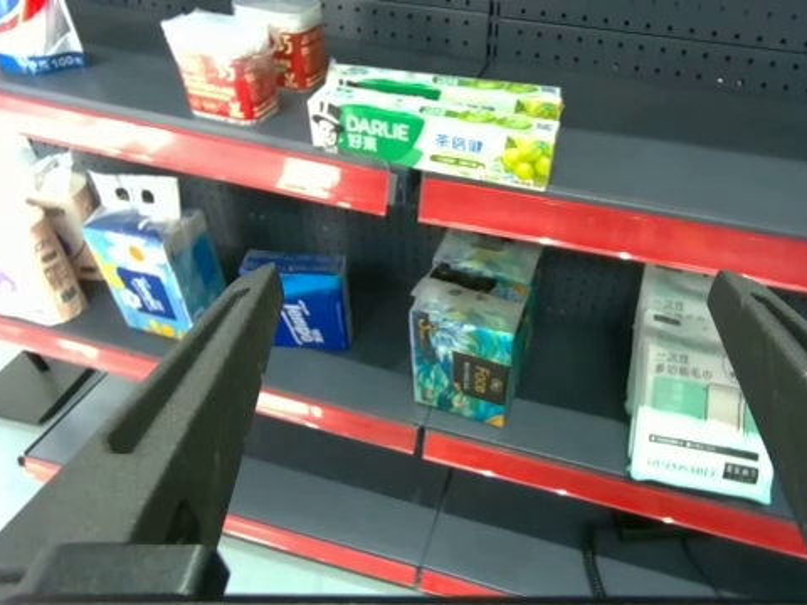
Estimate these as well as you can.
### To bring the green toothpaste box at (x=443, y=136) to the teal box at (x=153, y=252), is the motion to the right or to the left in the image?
left

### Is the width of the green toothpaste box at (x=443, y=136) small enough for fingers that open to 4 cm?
no

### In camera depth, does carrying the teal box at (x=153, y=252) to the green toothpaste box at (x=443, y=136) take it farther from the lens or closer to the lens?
closer

